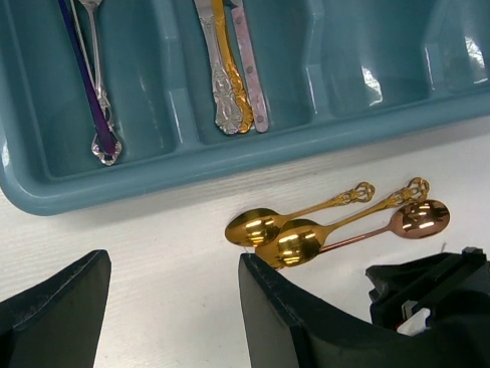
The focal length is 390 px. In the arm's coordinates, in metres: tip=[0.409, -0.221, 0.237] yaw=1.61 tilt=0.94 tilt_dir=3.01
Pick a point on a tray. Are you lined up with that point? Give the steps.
Tray: at (174, 179)
Where the gripper would land if it went straight down: (132, 243)
Offset right in the picture ≈ 0.022 m
Offset up in the picture ≈ 0.047 m
Picture right, in the arm's axes = (cos(yaw), sin(yaw)) = (cos(1.61), sin(1.61)) = (-0.039, 0.999)
Picture up, in the arm's axes = (-sin(yaw), cos(yaw)) = (-0.999, -0.039)
Move = offset right × picture right + offset up × picture up = 0.022 × (-0.039, 0.999) + 0.047 × (-0.999, -0.039) = (-0.048, 0.020) m
Target = tip + move = (0.409, -0.221) + (-0.048, 0.020) = (0.361, -0.201) m
Length of the move = √((-0.048)² + 0.020²) = 0.052 m
Lined up (within 0.02 m)? 0.052 ≥ 0.02, so no
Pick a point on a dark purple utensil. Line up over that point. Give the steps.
Dark purple utensil: at (77, 58)
Where the gripper would land if it went straight down: (132, 243)
Offset right in the picture ≈ -0.049 m
Offset up in the picture ≈ 0.157 m
Picture right, in the arm's axes = (cos(yaw), sin(yaw)) = (cos(1.61), sin(1.61)) = (-0.039, 0.999)
Picture up, in the arm's axes = (-sin(yaw), cos(yaw)) = (-0.999, -0.039)
Move = offset right × picture right + offset up × picture up = -0.049 × (-0.039, 0.999) + 0.157 × (-0.999, -0.039) = (-0.155, -0.055) m
Target = tip + move = (0.409, -0.221) + (-0.155, -0.055) = (0.254, -0.276) m
Length of the move = √((-0.155)² + (-0.055)²) = 0.164 m
Lined up already (within 0.02 m)? 0.164 ≥ 0.02, so no
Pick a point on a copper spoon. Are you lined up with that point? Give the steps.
Copper spoon: at (414, 220)
Where the gripper would land if it went straight down: (132, 243)
Offset right in the picture ≈ 0.283 m
Offset up in the picture ≈ 0.022 m
Picture right, in the arm's axes = (cos(yaw), sin(yaw)) = (cos(1.61), sin(1.61)) = (-0.039, 0.999)
Picture up, in the arm's axes = (-sin(yaw), cos(yaw)) = (-0.999, -0.039)
Move = offset right × picture right + offset up × picture up = 0.283 × (-0.039, 0.999) + 0.022 × (-0.999, -0.039) = (-0.033, 0.282) m
Target = tip + move = (0.409, -0.221) + (-0.033, 0.282) = (0.376, 0.061) m
Length of the move = √((-0.033)² + 0.282²) = 0.284 m
Lined up (within 0.02 m)? 0.284 ≥ 0.02, so no
